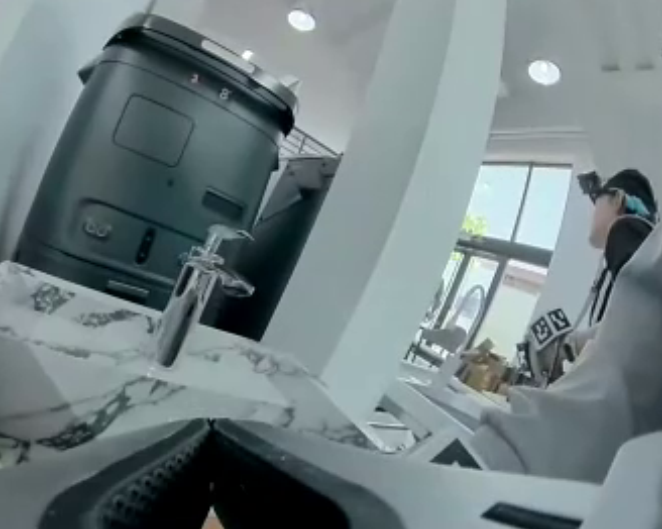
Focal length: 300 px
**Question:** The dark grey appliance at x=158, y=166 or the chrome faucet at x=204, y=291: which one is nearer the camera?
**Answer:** chrome faucet

